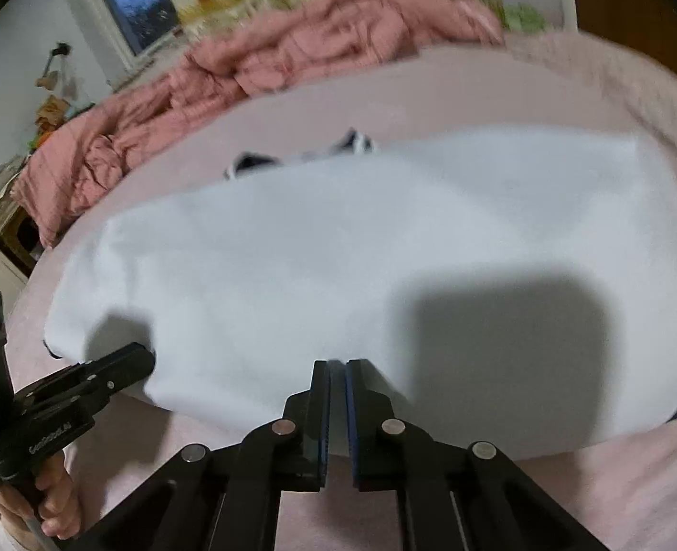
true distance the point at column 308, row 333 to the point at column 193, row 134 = 65.6 centimetres
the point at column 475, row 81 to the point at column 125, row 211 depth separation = 7.8 centimetres
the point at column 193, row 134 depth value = 57.2 centimetres
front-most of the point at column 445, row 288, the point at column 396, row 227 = the point at column 445, row 288
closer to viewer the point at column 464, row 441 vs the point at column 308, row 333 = the point at column 464, row 441
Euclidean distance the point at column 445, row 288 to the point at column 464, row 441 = 6.2 centimetres
